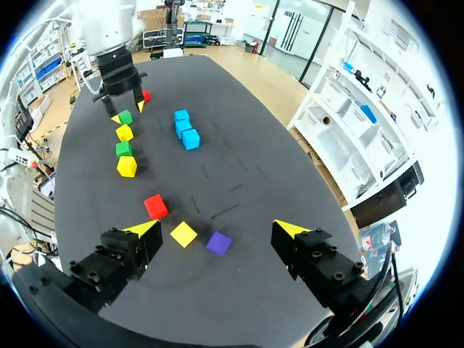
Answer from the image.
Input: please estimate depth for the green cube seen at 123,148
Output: 26.8 cm
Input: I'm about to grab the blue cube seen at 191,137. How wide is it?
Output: 3.7 cm
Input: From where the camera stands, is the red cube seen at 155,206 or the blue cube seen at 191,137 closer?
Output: the red cube
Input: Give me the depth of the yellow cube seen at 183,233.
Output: 21.2 cm
